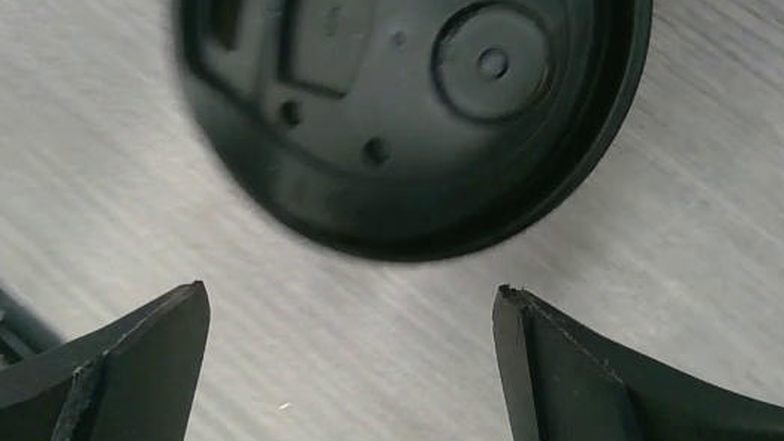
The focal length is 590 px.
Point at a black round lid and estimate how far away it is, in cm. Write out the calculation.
Pixel: (410, 51)
Edges: (180, 68), (641, 68)
Size in the image = 641 - 180 = 461 px
Physical size: about 8.2 cm
Distance = focal length * physical size / size in the image = 590 * 8.2 / 461 = 10.5 cm
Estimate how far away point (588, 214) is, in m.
0.19
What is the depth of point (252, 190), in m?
0.11
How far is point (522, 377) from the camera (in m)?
0.13
